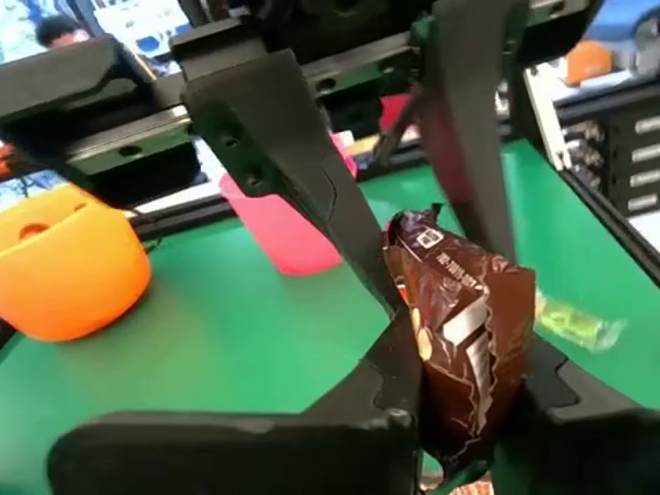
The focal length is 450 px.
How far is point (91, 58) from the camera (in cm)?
10.6
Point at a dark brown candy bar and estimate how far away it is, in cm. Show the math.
Pixel: (465, 289)
Edge pixels: (418, 346), (533, 323)
Size in the image = √((533 − 418)² + (346 − 323)²) = 117 px
Real size ≈ 2.0 cm
Depth = focal length × real size / size in the image = 450 × 2.0 / 117 = 7.7 cm
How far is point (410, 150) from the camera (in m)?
0.676
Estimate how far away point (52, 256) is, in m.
0.441
